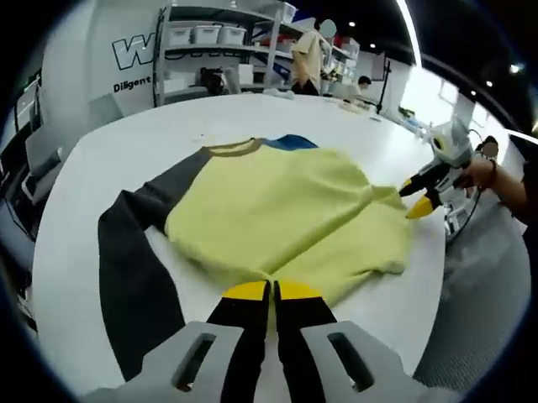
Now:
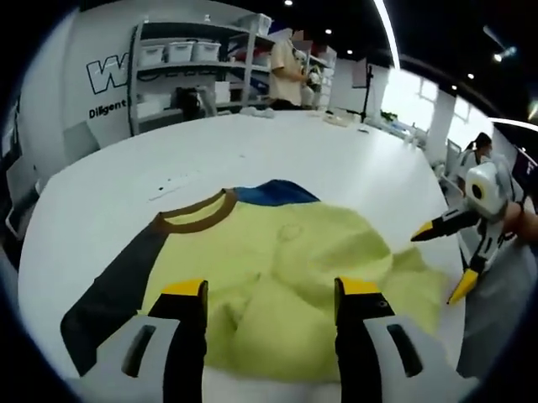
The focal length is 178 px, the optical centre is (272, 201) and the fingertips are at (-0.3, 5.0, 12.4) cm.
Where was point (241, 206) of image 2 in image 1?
[264, 147]
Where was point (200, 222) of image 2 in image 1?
[234, 152]
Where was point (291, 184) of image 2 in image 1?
[301, 138]
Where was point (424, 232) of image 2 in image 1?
[405, 187]
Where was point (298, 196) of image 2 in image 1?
[306, 145]
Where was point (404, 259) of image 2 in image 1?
[383, 194]
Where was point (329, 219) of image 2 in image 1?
[325, 157]
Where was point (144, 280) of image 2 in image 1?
[189, 180]
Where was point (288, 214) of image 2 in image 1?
[297, 154]
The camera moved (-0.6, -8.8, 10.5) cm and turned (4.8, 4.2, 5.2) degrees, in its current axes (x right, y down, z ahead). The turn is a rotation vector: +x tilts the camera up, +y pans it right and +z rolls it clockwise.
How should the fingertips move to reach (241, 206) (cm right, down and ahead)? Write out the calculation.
In image 1: (264, 147)
Lens distortion: small
Without the rotation = (264, 147) rotated by (-4.8, -4.2, -5.2) degrees = (247, 164)
Parallax in y = 164 − 206 = -42 px
Pixels from centre = 164 − 201 = -37 px
Depth = (focal length × move down − pixels from centre × move ahead) / parallax = (178 × (-8.8) − (-37) × 10.5) / (-42) = (-1566.4 − (-388.5)) / (-42) = -1177.9 / (-42) = 28.0 cm
Right of the camera ≈ -5.0 cm
Down from the camera ≈ 0.9 cm
From the fingertips = (right, down, depth) − fingertips = (-5.0, 0.9, 28.0) − (-0.3, 5.0, 12.4) = (-4.7, -4.1, 15.6) cm
If I closed now, would that point be between the fingertips? no
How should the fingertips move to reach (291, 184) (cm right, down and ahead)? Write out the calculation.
In image 1: (301, 138)
Lens distortion: too large to triangulate
Estimated depth ≈ 30.0 cm
Right of the camera = (x − centre x) × depth / focal length = (291 − 272) × 30.0 / 178 = 3.2 cm
Down from the camera = (y − centre y) × depth / focal length = (184 − 201) × 30.0 / 178 = -2.9 cm
From the fingertips = (right, down, depth) − fingertips = (3.2, -2.9, 30.0) − (-0.3, 5.0, 12.4) = (3.5, -7.9, 17.6) cm
If I closed now, would that point be between the fingertips? no
